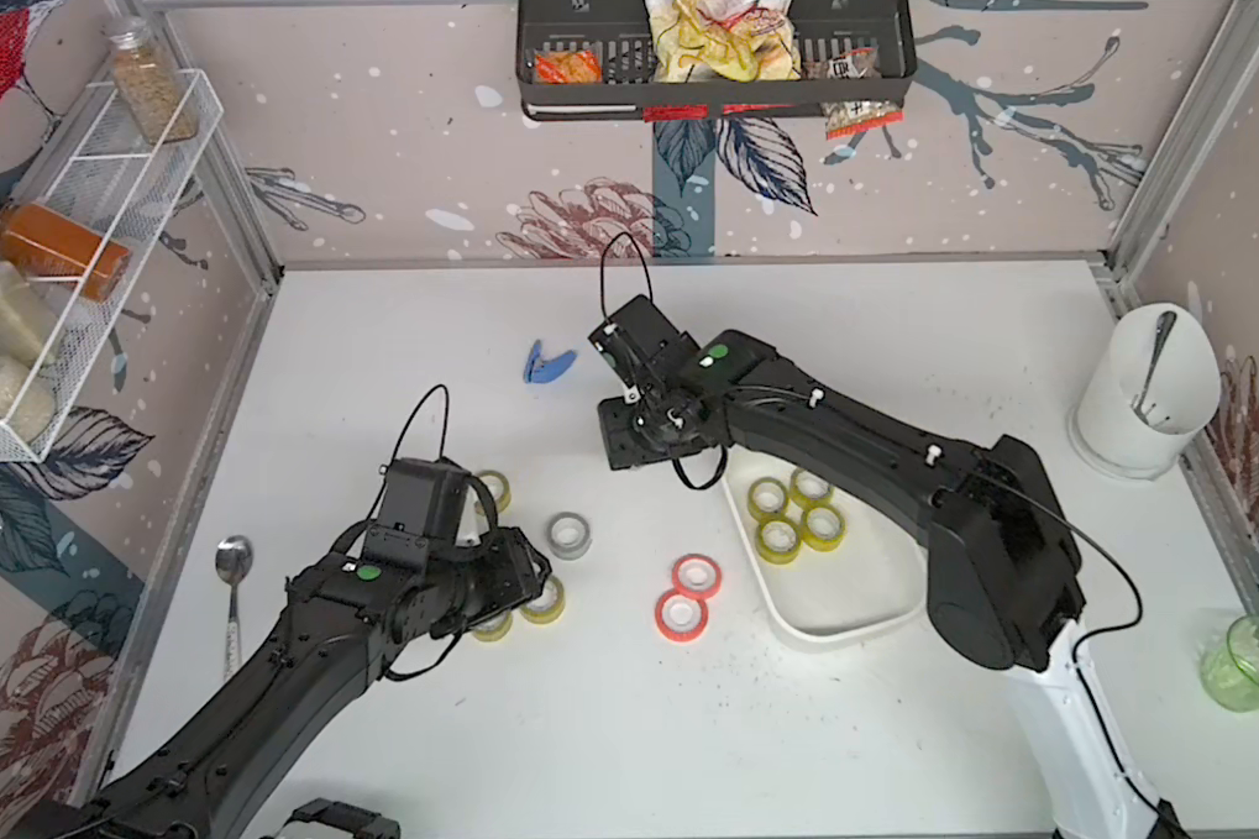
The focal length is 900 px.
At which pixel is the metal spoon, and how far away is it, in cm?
(235, 559), 93.7 cm
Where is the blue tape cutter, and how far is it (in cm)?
(540, 371), 109.6 cm
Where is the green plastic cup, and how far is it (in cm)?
(1257, 665), 86.7 cm
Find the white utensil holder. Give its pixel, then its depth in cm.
(1155, 373), 97.3 cm
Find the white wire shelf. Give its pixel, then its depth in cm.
(77, 250), 73.3 cm
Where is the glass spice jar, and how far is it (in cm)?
(151, 93), 86.5 cm
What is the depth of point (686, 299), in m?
1.251
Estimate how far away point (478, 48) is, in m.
1.035
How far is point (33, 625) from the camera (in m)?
0.827
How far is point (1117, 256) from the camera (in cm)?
124.9
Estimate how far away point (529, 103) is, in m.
0.918
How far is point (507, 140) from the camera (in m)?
1.138
